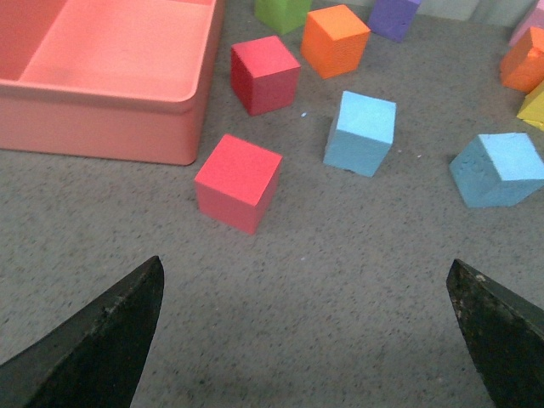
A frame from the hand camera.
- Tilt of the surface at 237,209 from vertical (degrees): 1°
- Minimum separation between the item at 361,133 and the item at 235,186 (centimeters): 7.0 centimeters
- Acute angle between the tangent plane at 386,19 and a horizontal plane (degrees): 84°
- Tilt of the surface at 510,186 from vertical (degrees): 3°
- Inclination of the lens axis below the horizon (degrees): 58°
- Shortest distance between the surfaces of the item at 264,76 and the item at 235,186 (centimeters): 8.7 centimeters
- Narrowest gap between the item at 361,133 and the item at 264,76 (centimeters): 5.7 centimeters
